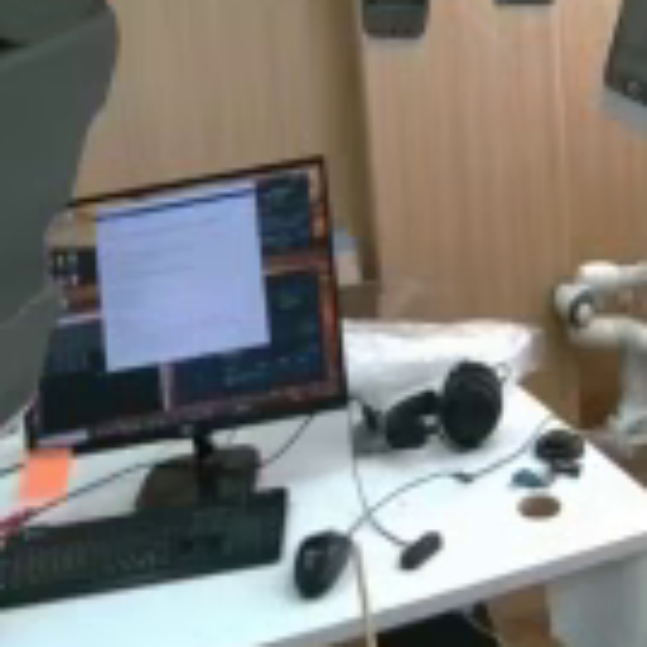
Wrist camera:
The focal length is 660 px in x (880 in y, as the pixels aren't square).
The white table located at (509, 548) is at a depth of 864mm.
In the comparison between the mouse located at (325, 562) and the monitor located at (195, 301), the closer to the camera is the mouse.
The distance from the camera to the keyboard located at (137, 552) is 978mm.
For the surface at (634, 354) versus the surface at (84, 514), the deeper object is the surface at (634, 354).
The real-world distance between the mouse located at (325, 562) and the surface at (287, 552) is approximately 105mm.
The surface at (287, 552) sits 940mm from the camera.
The distance from the camera to the surface at (292, 456) is 1202mm.
The distance from the monitor located at (195, 301) to the keyboard located at (137, 552) is 307mm.
